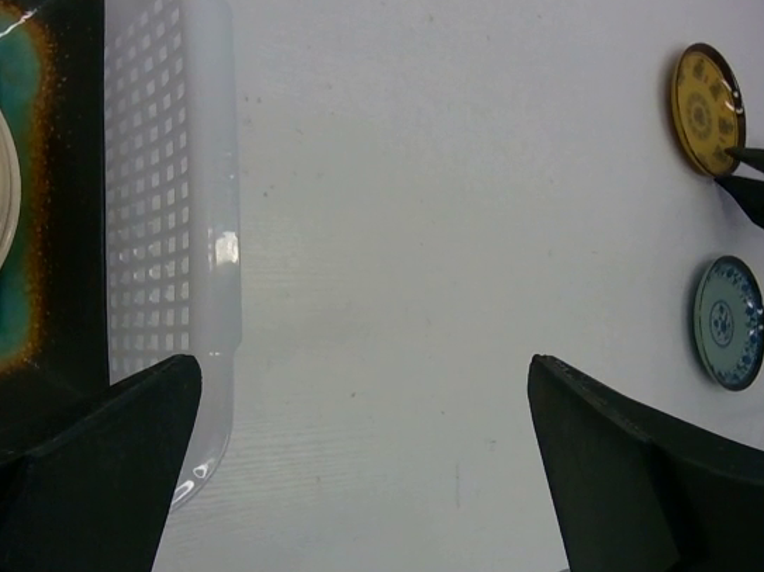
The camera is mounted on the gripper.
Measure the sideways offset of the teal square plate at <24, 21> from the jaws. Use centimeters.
left: 14.7
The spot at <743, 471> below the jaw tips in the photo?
yes
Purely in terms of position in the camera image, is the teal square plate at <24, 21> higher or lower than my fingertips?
higher
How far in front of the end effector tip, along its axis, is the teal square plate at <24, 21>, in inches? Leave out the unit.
6.3
